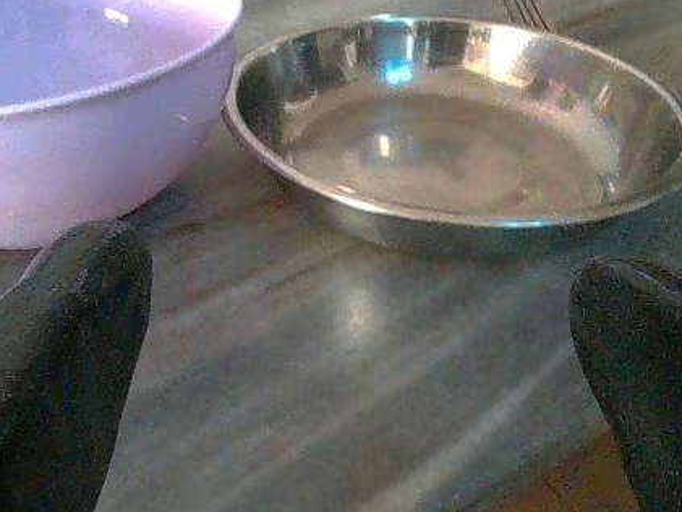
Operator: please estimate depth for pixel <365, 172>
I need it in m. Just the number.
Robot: 0.232
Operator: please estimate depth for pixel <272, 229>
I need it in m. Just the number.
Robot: 0.211
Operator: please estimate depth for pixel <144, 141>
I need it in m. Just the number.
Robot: 0.162
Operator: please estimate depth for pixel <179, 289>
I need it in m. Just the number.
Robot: 0.187
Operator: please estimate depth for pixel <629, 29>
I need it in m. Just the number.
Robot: 0.375
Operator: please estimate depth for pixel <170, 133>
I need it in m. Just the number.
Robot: 0.168
